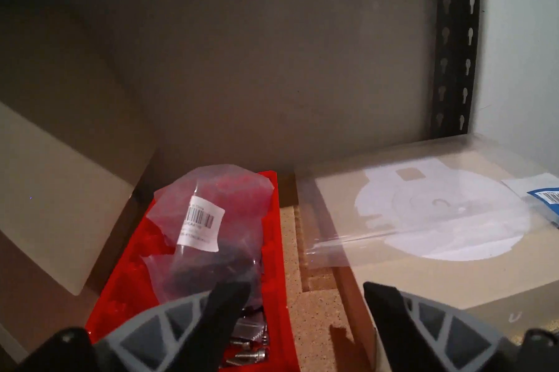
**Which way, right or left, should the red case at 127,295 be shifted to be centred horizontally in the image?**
Right

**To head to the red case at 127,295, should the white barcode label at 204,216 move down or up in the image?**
Down

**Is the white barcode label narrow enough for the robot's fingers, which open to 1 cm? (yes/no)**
No

